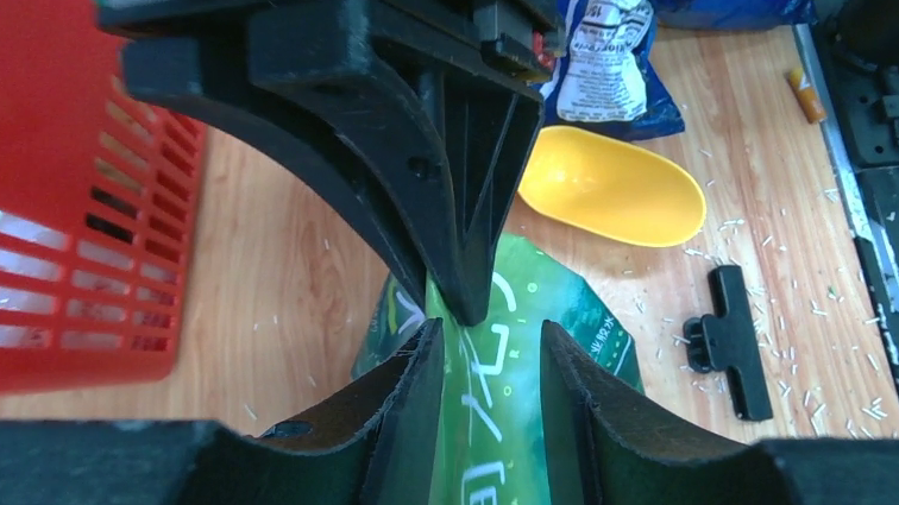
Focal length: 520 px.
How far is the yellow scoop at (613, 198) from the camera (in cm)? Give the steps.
True size ≈ 5.8 cm
Edges: (601, 235), (631, 144)
Size in pixels = √((631 - 601)² + (235 - 144)²) = 96 px
Depth = focal length · true size / size in pixels = 520 · 5.8 / 96 = 31.4 cm
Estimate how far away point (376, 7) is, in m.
0.080
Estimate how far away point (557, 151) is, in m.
0.334
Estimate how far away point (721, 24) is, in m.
0.364
